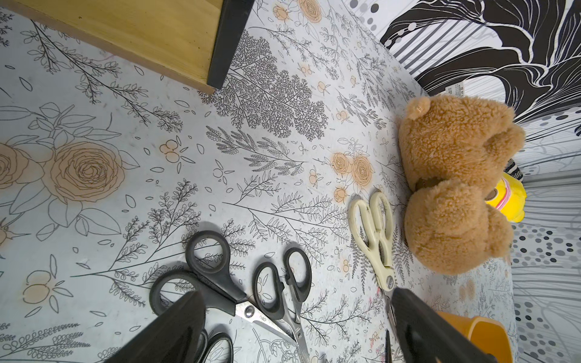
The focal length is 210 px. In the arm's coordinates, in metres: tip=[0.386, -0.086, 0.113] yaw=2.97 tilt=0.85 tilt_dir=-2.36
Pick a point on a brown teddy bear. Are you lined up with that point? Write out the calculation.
Brown teddy bear: pixel (461, 138)
Spot straight below the gripper: (231, 265)
Offset right in the image: about 0.264 m
Offset up in the image: about 0.136 m
Image right, in the arm's axes = (cos(yaw), sin(yaw)) = (cos(2.97), sin(2.97)) = (-0.985, 0.171)
Image up, in the arm's axes = (-sin(yaw), cos(yaw)) = (-0.171, -0.985)
Move = offset right * image right + offset up * image up = 0.264 * (-0.985, 0.171) + 0.136 * (-0.171, -0.985) = (-0.283, -0.089) m
New position = tip + move = (0.386, -0.086) + (-0.283, -0.089) = (0.103, -0.175) m
Length of the move = sqrt((-0.283)^2 + (-0.089)^2) = 0.297 m
Lined up (within 0.02 m)? 0.297 >= 0.02, so no
